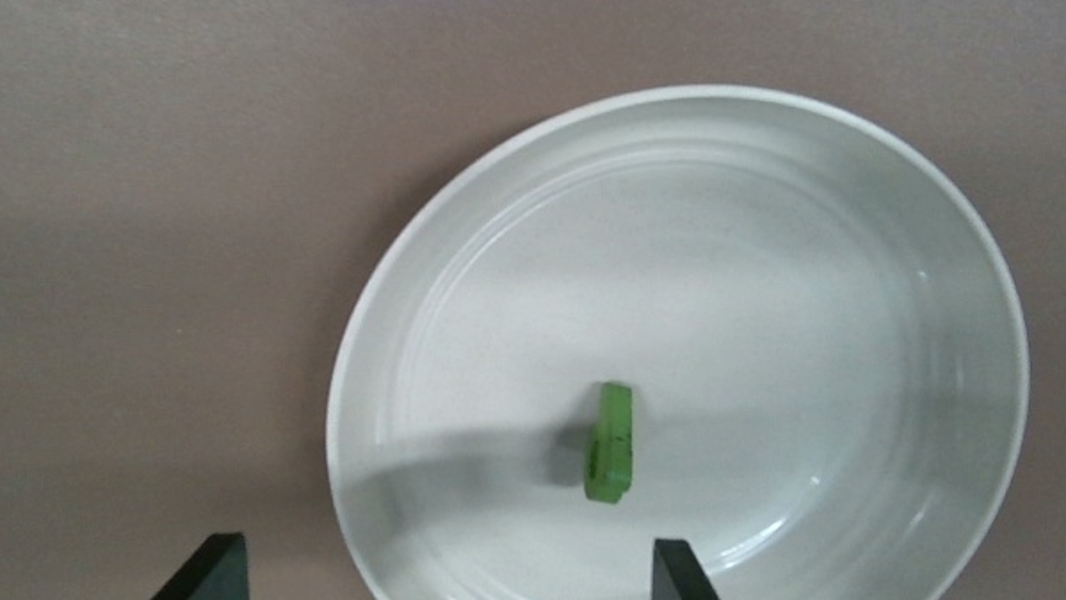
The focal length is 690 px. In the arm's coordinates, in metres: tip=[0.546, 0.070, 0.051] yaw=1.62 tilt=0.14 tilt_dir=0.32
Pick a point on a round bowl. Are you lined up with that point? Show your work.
Round bowl: at (742, 255)
Going straight down, the gripper lands at: (458, 458)
Gap right in the image ≈ 0.083 m
Gap up in the image ≈ 0.062 m
Image right, in the arm's axes = (cos(yaw), sin(yaw)) = (cos(1.62), sin(1.62)) = (-0.049, 0.999)
Image up, in the arm's axes = (-sin(yaw), cos(yaw)) = (-0.999, -0.049)
Move = gap right · image right + gap up · image up = 0.083 · (-0.049, 0.999) + 0.062 · (-0.999, -0.049) = (-0.066, 0.080) m
Target = tip + move = (0.546, 0.070) + (-0.066, 0.080) = (0.480, 0.150) m
Distance to move = √((-0.066)² + 0.080²) = 0.104 m
Lined up (within 0.02 m)? 0.104 ≥ 0.02, so no
